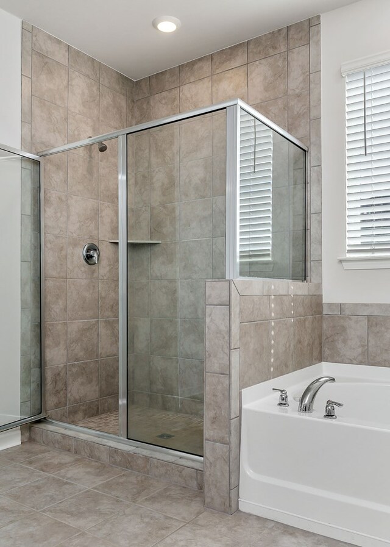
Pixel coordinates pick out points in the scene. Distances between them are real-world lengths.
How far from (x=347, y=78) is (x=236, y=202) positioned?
4.13 ft

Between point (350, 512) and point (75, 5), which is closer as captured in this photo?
point (350, 512)

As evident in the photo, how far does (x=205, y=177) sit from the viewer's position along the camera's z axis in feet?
7.30

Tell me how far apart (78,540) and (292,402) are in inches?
41.1

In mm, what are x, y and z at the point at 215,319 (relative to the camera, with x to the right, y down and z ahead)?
(86, 196, 1948)

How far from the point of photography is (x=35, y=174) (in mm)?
2877

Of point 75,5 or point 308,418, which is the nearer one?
point 308,418

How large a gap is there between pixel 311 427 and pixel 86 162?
1955mm

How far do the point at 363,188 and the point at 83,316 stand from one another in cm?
185

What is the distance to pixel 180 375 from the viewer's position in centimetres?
230

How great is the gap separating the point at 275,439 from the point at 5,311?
1.67m

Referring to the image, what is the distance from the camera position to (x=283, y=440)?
6.15 feet

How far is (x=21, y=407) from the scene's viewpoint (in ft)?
8.92

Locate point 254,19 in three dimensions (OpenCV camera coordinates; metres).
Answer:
(0.37, -1.59, 2.88)

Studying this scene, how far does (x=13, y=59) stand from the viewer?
2811 millimetres

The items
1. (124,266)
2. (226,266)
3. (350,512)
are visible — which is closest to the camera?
(350,512)

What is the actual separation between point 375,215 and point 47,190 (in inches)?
78.0

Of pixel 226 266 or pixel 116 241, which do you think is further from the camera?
pixel 116 241

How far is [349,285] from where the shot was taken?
2.70 m

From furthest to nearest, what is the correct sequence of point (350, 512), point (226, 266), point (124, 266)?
point (124, 266)
point (226, 266)
point (350, 512)

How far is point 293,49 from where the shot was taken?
2934 mm

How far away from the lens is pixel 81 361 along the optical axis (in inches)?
115

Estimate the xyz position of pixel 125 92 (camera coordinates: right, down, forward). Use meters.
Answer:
(-0.56, -1.44, 3.67)
